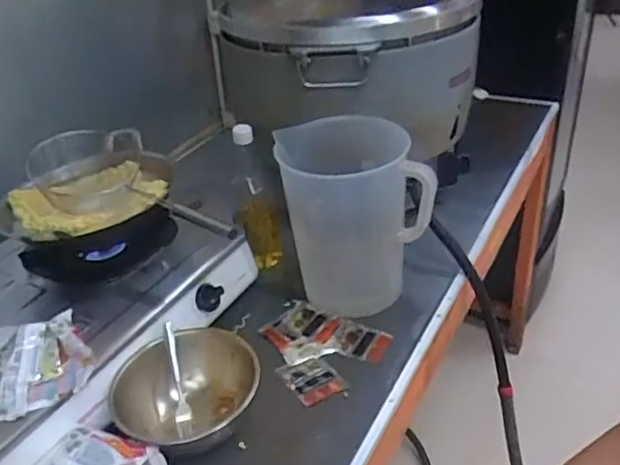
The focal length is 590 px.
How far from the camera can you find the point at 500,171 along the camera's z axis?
3.913ft

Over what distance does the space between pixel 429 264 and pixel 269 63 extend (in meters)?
0.43

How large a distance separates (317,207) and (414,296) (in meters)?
0.24

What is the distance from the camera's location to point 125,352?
810 mm

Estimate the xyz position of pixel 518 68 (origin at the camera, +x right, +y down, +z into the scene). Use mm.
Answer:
(461, -363, 1311)

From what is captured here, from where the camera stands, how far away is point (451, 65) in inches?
37.33

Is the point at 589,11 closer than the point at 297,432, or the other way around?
the point at 297,432

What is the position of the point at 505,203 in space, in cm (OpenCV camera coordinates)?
(38.0, -5.6, 115.5)

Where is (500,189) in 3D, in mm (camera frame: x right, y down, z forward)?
(377, -86, 1174)

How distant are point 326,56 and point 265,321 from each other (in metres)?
0.42

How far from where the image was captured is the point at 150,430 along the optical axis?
2.597 feet

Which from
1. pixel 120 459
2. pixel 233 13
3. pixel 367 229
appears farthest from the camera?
pixel 233 13

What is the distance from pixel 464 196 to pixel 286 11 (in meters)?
0.48

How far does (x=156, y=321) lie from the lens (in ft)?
2.78

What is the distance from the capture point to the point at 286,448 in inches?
29.93

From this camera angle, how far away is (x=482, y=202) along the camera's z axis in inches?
44.79

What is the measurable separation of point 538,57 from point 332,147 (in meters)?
0.67

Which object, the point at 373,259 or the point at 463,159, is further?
the point at 463,159

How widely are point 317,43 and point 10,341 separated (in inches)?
23.31

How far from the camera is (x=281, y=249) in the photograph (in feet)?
3.61

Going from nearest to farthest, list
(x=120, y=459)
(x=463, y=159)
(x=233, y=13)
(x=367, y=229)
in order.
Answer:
(x=120, y=459), (x=367, y=229), (x=233, y=13), (x=463, y=159)

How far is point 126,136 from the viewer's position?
1.08m
